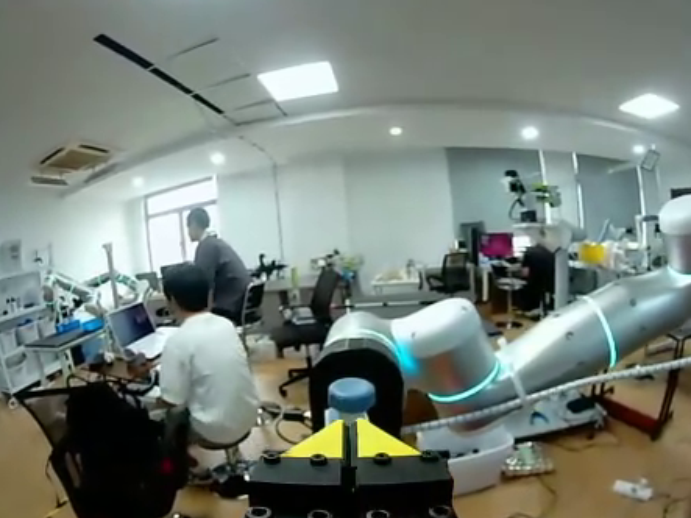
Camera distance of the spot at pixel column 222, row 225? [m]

5.10 metres

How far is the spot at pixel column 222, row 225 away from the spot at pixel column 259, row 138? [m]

1.92 metres

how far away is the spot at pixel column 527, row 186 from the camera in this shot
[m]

1.77 metres

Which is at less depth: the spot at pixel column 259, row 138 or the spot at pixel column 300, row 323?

the spot at pixel column 300, row 323

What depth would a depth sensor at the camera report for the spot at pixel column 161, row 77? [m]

1.93 metres

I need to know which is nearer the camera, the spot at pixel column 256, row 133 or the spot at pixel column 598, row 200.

the spot at pixel column 256, row 133

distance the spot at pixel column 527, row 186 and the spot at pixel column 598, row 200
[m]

4.32 metres

